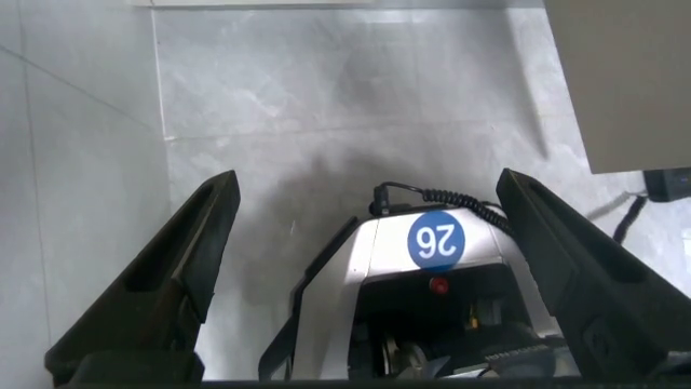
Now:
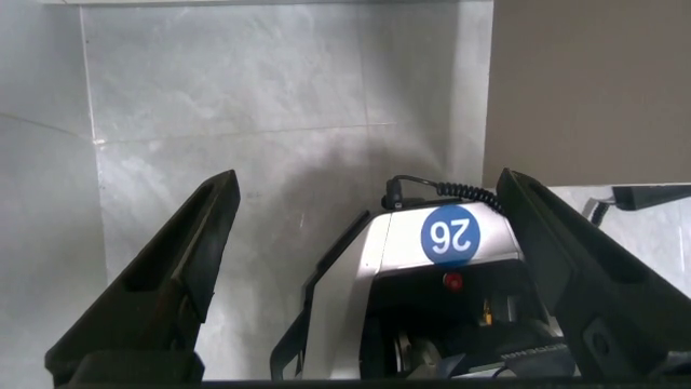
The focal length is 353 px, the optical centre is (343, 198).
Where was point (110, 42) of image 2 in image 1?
[180, 43]
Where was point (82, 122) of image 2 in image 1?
[156, 120]
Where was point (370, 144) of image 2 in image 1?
[423, 141]
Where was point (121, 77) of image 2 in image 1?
[190, 76]
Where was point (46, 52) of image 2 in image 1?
[133, 51]
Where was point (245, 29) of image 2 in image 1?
[308, 32]
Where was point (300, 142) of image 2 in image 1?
[360, 139]
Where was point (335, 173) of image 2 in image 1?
[392, 169]
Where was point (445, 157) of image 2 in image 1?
[492, 153]
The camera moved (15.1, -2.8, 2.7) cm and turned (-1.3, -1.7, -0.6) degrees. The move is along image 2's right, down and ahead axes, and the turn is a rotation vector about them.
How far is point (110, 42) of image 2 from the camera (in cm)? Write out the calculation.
Same point in image 1: (180, 43)
Lens distortion: small
With the camera's turn undone = (180, 43) rotated by (1.3, 1.7, 0.6) degrees = (193, 34)
Disparity in x = 193 − 110 = 83 px
Pixels from centre = 193 − 343 = -150 px
Depth = (focal length × move right − pixels from centre × move ahead) ÷ disparity = (353 × 15.1 − (-150) × 2.7) ÷ 83 = (5330.3 − (-405)) ÷ 83 = 5735.3 ÷ 83 = 69.1 cm
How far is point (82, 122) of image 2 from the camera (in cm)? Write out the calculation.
Same point in image 1: (156, 120)
Lens distortion: small
With the camera's turn undone = (156, 120) rotated by (1.3, 1.7, 0.6) degrees = (169, 111)
Disparity in x = 169 − 82 = 87 px
Pixels from centre = 169 − 343 = -174 px
Depth = (focal length × move right − pixels from centre × move ahead) ÷ disparity = (353 × 15.1 − (-174) × 2.7) ÷ 87 = (5330.3 − (-469.8)) ÷ 87 = 5800.1 ÷ 87 = 66.7 cm
